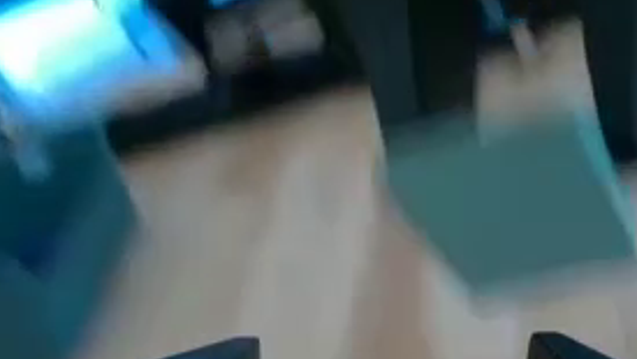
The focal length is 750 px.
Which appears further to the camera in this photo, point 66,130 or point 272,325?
point 66,130

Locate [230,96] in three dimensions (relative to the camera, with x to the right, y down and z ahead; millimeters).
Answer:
(-71, -66, 616)

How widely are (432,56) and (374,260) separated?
24.5 cm

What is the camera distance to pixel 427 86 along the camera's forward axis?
149 millimetres

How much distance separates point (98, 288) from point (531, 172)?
40.8 centimetres

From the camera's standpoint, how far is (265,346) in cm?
37.3

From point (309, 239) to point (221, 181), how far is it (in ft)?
0.414

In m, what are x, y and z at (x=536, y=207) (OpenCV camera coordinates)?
(0.033, 0.004, 0.115)

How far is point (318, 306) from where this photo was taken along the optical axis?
15.01 inches

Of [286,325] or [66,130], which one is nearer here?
[286,325]

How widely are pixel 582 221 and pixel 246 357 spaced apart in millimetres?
56

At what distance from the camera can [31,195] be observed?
56.1cm

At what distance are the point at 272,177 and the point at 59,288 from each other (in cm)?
15.7

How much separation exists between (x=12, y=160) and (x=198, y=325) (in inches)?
9.17

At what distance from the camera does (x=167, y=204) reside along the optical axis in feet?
1.788

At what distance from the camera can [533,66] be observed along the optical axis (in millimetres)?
487

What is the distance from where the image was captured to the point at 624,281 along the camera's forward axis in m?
0.313

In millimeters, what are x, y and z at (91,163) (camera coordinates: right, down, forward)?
(-162, -11, 538)

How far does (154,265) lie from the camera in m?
0.481

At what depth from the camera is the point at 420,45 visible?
0.509ft
